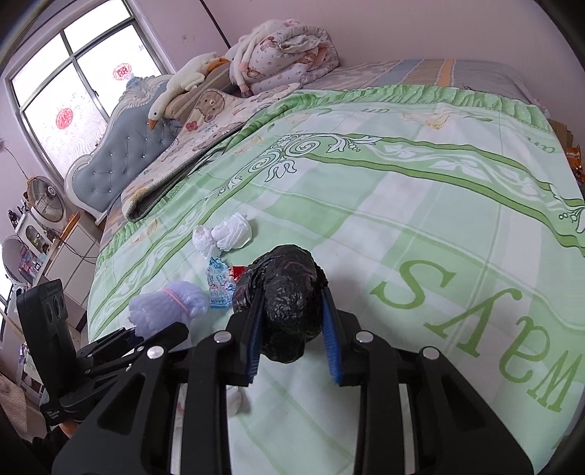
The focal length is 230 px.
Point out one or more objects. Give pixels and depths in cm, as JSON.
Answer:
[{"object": "black bag", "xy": [287, 292], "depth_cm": 10.3}]

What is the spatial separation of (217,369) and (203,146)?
757 millimetres

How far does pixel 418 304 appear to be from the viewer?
0.141 meters

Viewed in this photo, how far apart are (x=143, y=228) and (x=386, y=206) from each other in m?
0.562

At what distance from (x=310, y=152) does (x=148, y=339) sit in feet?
1.196

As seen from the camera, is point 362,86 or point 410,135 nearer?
point 410,135

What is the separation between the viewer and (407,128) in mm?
320

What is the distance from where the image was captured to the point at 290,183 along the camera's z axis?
33.1 cm

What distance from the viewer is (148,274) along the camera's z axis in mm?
331

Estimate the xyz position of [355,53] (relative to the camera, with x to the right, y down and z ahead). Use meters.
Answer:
(0.418, -1.247, 1.098)

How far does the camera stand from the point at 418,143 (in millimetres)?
276

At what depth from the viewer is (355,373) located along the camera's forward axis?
0.210 ft

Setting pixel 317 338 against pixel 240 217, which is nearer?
pixel 317 338

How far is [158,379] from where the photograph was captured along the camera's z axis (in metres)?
0.051

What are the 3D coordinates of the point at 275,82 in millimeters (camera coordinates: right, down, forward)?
(-116, -936, 1120)

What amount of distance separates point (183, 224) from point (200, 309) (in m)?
0.263

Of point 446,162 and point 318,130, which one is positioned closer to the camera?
point 446,162

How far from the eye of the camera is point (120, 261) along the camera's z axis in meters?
0.424
